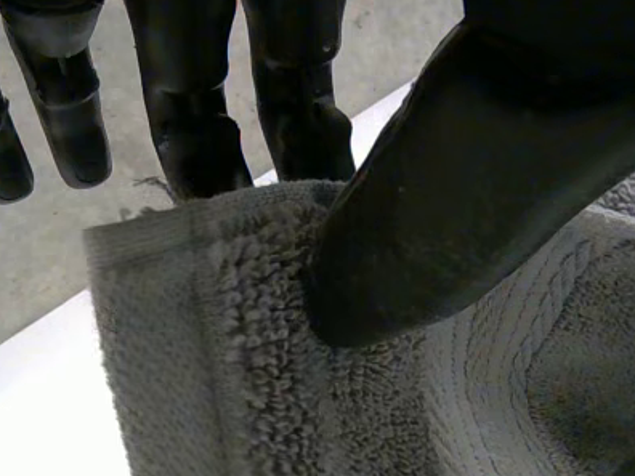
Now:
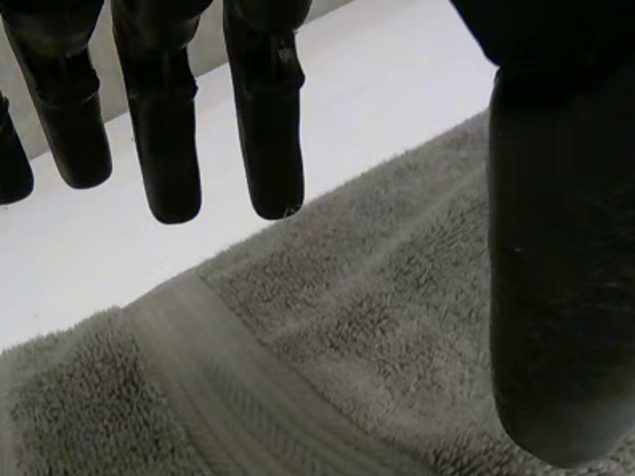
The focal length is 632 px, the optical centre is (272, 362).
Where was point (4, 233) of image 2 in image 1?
[36, 383]
